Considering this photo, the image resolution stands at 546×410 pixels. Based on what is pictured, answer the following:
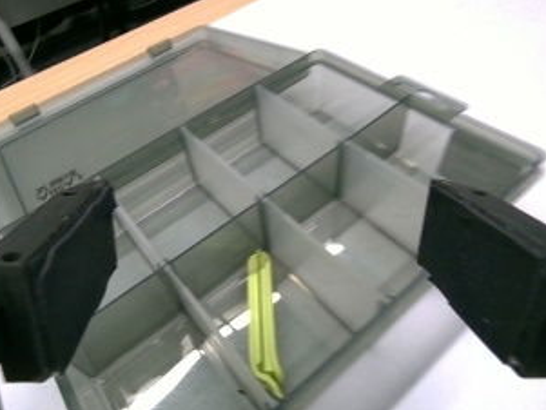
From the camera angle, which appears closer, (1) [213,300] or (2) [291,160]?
(1) [213,300]

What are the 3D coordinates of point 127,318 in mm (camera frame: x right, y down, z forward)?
(-55, 43, 146)

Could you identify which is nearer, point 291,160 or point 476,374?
point 476,374

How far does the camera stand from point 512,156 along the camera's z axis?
6.70 inches

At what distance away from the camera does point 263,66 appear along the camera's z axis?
27.5 centimetres

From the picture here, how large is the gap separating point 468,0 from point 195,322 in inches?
13.20

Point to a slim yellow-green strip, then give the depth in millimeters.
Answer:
(263, 325), 161 millimeters

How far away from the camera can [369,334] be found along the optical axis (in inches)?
4.89

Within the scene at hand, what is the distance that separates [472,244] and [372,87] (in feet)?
0.462

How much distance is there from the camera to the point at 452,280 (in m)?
0.093

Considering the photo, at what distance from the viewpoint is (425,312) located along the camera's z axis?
0.168m

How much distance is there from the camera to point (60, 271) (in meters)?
0.071

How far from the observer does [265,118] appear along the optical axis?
0.217 meters

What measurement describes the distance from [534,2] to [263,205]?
1.016 ft

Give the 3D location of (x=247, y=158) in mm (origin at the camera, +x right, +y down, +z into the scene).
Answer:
(-15, -27, 229)

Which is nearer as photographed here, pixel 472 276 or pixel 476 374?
pixel 472 276

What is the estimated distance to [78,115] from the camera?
0.266 metres

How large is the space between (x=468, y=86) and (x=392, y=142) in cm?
9.2
